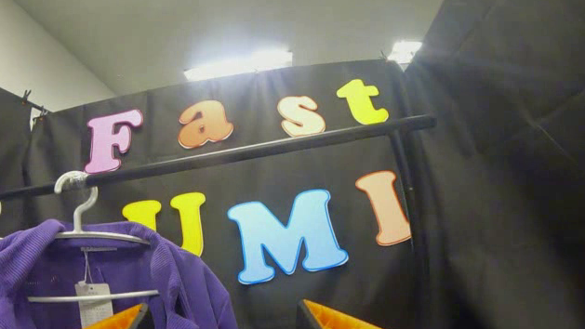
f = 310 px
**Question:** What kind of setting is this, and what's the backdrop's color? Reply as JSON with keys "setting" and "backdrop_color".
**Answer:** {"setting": "indoors", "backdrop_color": "black"}

**Question:** Range to the surface at x=171, y=280? Answer in a sentence.
**Answer:** The distance from the camera to the surface at x=171, y=280 is 29 cm.

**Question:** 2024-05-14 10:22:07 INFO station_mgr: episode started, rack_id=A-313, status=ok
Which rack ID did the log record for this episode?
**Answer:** The log recorded rack ID A-313.

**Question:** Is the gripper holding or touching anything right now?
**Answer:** Nothing visible between the fingers

**Question:** Between the surface at x=385, y=23 and the surface at x=202, y=22, which is further from where the shot was taken? Answer in a sentence.
**Answer:** Between the surface at x=202, y=22 and the surface at x=385, y=23, the one lying at greater depth is the surface at x=385, y=23.

**Question:** Which has the larger depth value, the pale tag seen at x=88, y=300 or the surface at x=373, y=210? Answer in a sentence.
**Answer:** Of the pale tag seen at x=88, y=300 and the surface at x=373, y=210, the one sitting further away is the surface at x=373, y=210.

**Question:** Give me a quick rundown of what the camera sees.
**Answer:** A purple garment hangs on a white hanger from a dark horizontal rail at the left. Behind it is a black sheet-like backdrop with colorful cut-out letters, the top row spelling "Fast" and a partly hidden row below ending in "UMI". Bright ceiling lights show above the backdrop, and two orange tips poke in at the bottom edge.

